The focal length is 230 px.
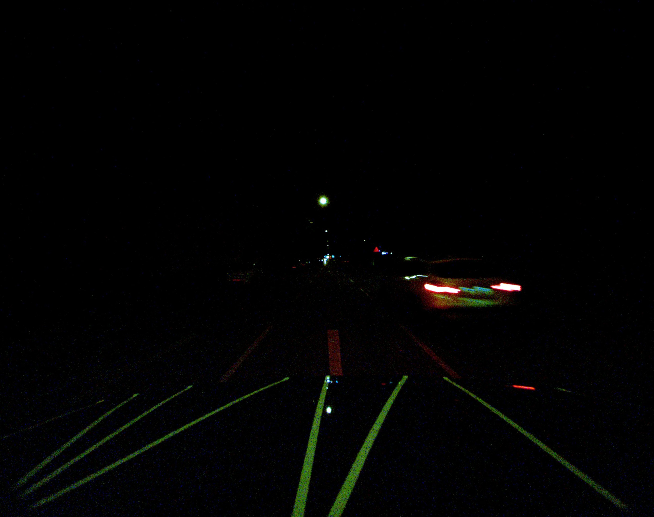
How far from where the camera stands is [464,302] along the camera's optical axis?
3385 mm

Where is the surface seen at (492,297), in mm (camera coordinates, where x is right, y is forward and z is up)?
(2297, 3205, -504)

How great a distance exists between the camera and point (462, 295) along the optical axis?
11.1 feet

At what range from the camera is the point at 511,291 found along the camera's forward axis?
10.8ft

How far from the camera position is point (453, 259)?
12384 mm

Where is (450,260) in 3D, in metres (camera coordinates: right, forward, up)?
(6.73, 12.62, 0.04)

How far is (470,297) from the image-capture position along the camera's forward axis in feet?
10.8

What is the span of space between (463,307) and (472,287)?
0.32 meters

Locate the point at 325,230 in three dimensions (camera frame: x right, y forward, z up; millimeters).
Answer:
(-563, 54611, 7301)

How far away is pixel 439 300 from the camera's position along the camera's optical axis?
381cm

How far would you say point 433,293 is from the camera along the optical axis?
13.3 ft

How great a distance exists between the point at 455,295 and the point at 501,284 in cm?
84

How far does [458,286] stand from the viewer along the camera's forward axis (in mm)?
3543

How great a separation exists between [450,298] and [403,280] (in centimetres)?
221

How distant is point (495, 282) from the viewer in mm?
3628
